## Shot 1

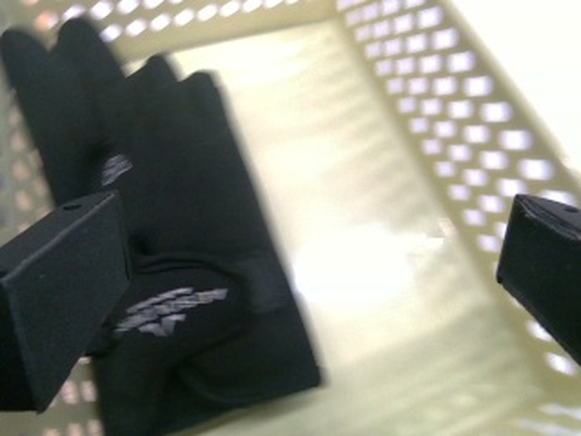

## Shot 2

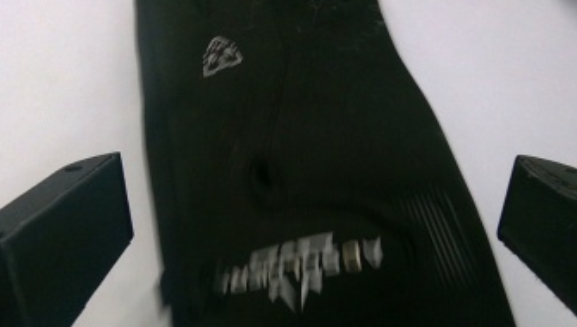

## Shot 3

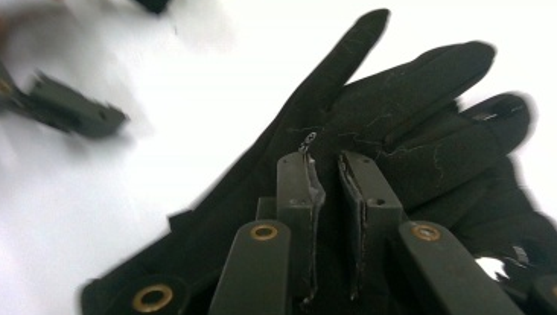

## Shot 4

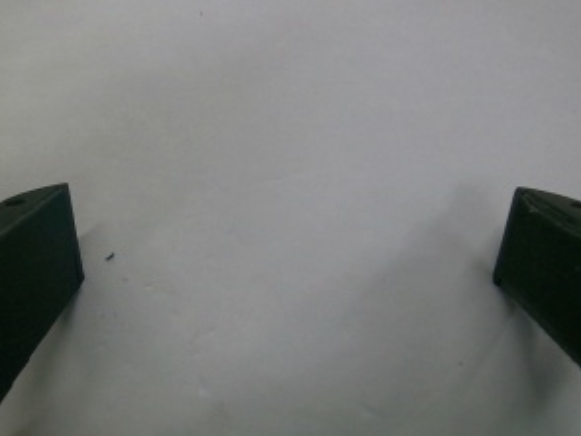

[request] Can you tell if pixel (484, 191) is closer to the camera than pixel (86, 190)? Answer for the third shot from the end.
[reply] No
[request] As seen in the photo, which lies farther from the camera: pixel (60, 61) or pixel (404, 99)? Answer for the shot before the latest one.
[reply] pixel (60, 61)
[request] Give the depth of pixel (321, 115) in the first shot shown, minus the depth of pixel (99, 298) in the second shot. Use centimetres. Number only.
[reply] 11.1
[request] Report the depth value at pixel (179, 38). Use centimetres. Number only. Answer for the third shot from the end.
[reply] 16.1
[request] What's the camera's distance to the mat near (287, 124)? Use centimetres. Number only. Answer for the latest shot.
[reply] 11.3
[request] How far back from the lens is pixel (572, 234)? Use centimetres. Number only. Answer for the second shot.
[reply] 6.1
